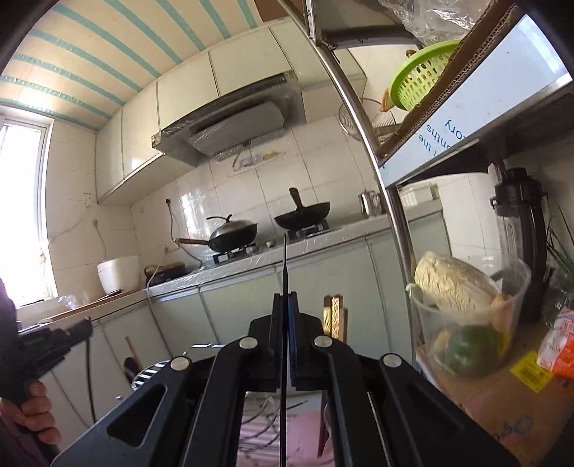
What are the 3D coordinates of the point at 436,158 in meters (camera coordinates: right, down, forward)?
(0.164, -0.093, 0.186)

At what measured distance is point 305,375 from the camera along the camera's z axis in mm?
66

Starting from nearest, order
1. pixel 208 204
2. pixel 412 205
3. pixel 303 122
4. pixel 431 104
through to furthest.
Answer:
pixel 431 104
pixel 412 205
pixel 303 122
pixel 208 204

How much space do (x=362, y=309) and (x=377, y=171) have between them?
25.54 inches

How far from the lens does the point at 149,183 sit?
4.723 ft

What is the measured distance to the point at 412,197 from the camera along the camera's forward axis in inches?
31.87

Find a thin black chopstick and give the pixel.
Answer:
(285, 270)

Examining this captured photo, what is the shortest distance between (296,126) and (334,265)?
1063mm

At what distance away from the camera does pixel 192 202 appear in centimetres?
156.9

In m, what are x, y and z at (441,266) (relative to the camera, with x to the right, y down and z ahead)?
(0.277, 0.039, 0.321)

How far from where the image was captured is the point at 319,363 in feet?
0.236

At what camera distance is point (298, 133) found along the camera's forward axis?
1.409m

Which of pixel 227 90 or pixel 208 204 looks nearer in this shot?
pixel 227 90

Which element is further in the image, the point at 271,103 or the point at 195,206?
the point at 195,206

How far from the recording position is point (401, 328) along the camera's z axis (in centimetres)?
84.6

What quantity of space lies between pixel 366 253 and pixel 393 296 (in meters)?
0.227

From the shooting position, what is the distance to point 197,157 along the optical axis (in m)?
1.464
